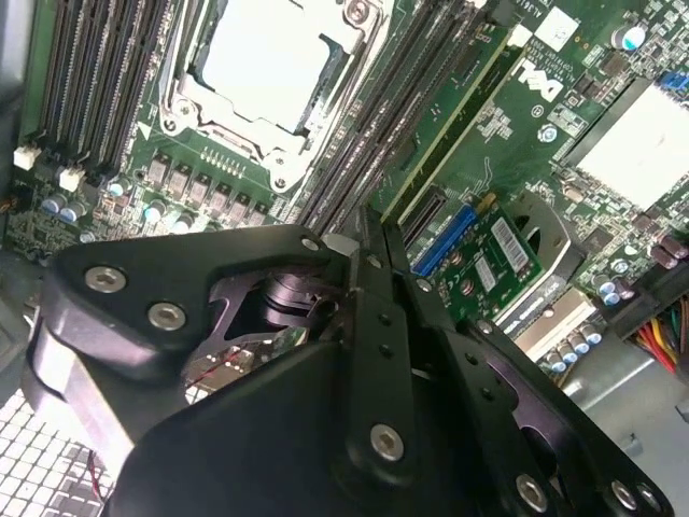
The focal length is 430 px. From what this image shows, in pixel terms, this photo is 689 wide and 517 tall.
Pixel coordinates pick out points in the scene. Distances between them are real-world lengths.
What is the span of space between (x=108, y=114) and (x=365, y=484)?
0.198 meters

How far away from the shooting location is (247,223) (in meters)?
0.217

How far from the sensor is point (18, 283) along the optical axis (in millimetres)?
225

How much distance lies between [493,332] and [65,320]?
104 millimetres

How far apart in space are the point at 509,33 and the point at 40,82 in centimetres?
19.5

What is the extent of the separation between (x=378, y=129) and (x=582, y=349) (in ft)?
0.576

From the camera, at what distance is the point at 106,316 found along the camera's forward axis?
6.6cm

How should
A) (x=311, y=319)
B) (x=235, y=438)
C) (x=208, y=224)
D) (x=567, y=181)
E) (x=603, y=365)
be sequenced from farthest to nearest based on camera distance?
(x=603, y=365)
(x=208, y=224)
(x=567, y=181)
(x=311, y=319)
(x=235, y=438)

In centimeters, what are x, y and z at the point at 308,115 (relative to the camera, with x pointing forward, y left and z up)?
(18.5, 1.5, 6.0)

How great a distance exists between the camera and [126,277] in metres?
0.075

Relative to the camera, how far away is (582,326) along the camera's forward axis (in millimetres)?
249

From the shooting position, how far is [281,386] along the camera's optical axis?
7.3 centimetres

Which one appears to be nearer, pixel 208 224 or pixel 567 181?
pixel 567 181

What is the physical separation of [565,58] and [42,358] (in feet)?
0.657

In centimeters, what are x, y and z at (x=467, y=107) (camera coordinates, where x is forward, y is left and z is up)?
(16.4, -4.8, 5.7)

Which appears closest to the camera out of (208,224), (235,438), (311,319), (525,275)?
(235,438)

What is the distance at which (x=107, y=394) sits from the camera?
0.212 ft

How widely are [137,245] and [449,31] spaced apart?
0.478ft

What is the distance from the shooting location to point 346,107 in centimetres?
18.5

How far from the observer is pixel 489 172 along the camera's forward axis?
201 mm

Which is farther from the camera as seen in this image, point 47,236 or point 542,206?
point 47,236

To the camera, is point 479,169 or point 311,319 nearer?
point 311,319

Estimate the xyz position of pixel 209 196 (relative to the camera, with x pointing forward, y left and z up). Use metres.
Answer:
(0.212, 0.066, 0.029)
